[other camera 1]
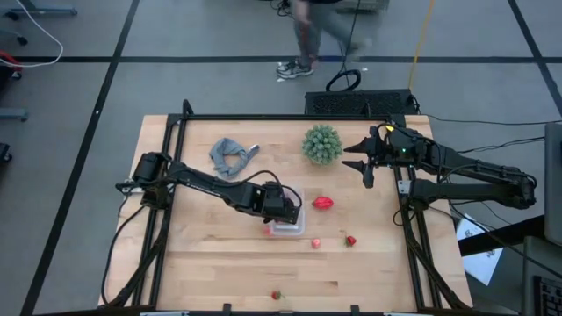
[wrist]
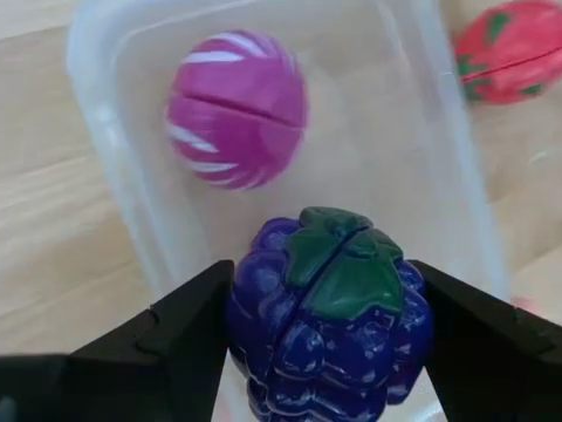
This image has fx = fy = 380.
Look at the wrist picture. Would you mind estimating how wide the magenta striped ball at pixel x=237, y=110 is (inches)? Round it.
Looks like 2 inches.
